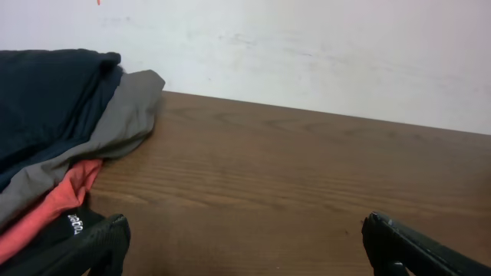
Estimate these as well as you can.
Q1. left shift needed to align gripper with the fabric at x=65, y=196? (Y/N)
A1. Y

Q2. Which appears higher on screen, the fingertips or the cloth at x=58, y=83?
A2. The cloth at x=58, y=83 is higher in the photo.

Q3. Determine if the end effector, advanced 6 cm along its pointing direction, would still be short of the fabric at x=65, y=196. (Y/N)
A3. Y

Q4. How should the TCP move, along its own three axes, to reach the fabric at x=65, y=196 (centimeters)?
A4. The gripper should go 17.8 cm to the left, 8.5 cm down and 12.0 cm forward.

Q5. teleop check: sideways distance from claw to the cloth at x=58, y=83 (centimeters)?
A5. That's 27.9 cm to the left.

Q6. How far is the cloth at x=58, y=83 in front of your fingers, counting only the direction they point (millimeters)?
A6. Still 291 mm.

